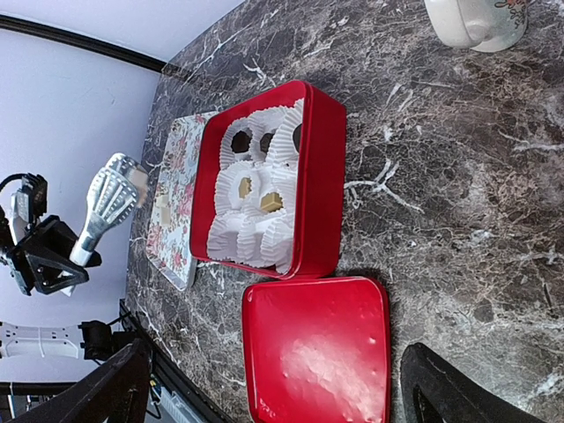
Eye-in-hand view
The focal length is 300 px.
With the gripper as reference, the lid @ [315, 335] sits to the right.
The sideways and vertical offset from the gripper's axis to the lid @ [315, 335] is 0.04 metres to the right and 0.14 metres down.
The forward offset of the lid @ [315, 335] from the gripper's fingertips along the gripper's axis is 0.14 metres.
